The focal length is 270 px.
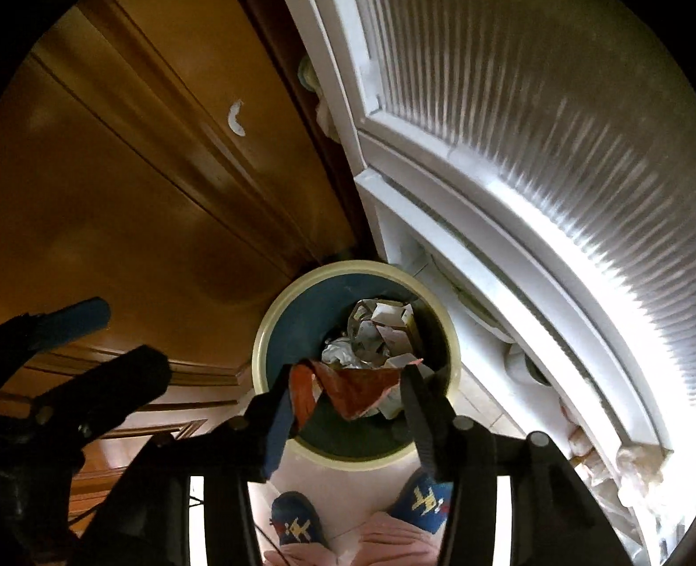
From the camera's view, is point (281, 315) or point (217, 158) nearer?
point (217, 158)

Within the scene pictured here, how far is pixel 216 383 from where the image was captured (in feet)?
1.216

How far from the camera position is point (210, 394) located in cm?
38.0

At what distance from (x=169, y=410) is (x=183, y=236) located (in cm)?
29.3

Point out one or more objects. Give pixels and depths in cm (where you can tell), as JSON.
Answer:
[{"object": "round bin", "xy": [266, 344], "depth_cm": 32.1}, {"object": "pale tiled floor", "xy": [348, 487], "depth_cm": 45.4}, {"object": "crumpled red wrapper", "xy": [357, 389]}, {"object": "brown panelled wooden door", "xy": [140, 182], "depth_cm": 12.5}]

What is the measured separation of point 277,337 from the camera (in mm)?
345

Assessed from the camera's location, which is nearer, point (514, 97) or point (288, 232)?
point (514, 97)

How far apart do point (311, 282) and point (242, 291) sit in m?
0.083

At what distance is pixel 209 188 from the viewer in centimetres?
17.1

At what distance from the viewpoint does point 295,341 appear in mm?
395

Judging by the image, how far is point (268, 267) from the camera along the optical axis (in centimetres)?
28.8

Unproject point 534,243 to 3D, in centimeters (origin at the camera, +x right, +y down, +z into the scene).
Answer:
(7.3, -1.6, 8.7)

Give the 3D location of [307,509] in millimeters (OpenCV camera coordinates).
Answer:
(-87, 481, 426)

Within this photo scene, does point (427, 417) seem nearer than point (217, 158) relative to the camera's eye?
Yes

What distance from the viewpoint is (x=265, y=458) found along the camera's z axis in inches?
2.46

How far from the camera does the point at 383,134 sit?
0.116 m

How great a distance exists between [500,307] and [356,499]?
0.554 m

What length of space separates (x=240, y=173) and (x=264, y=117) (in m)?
0.047
